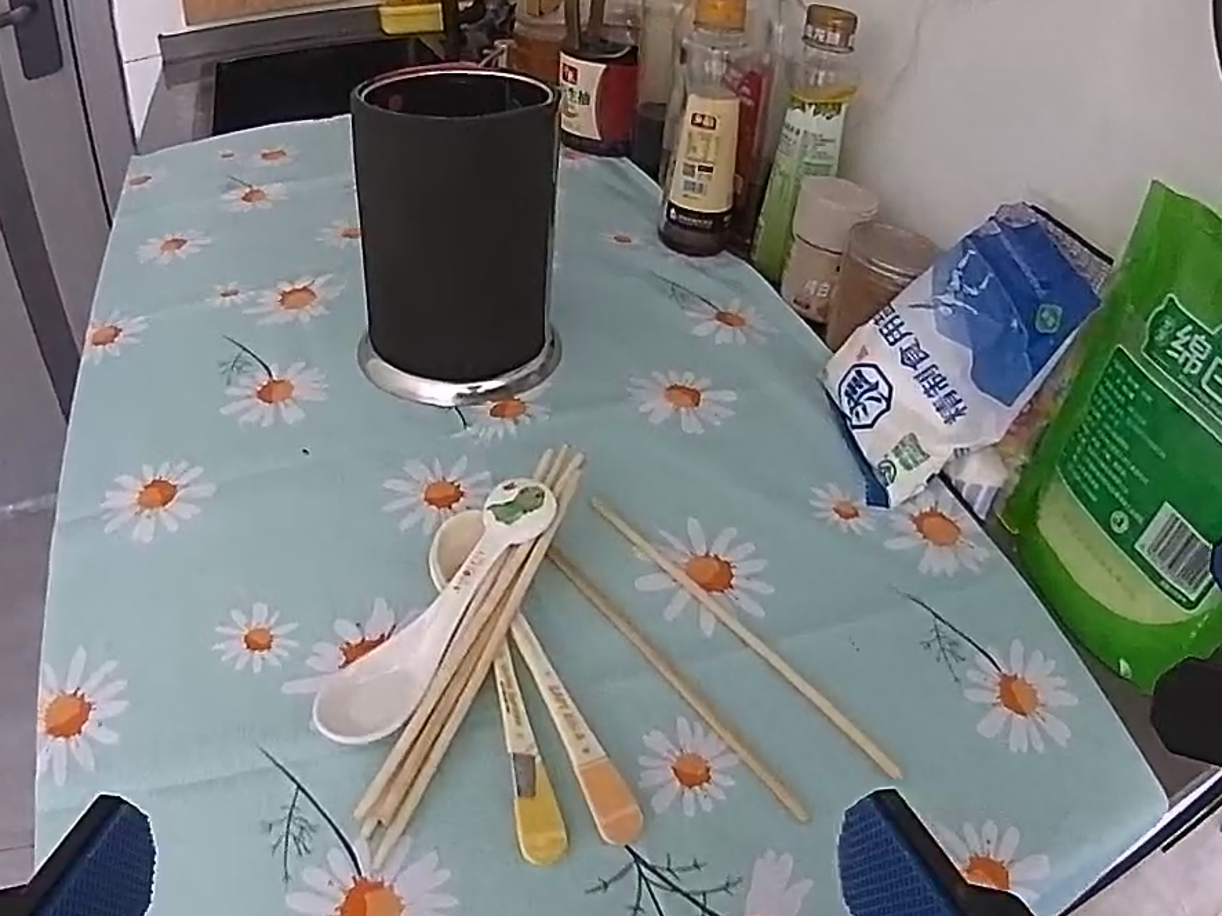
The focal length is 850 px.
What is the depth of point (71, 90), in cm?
107.8
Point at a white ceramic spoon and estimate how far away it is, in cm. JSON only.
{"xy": [366, 704], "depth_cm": 33.1}
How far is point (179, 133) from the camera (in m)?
0.820
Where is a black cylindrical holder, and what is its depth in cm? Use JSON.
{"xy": [458, 149], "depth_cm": 36.3}
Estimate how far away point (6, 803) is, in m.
1.205
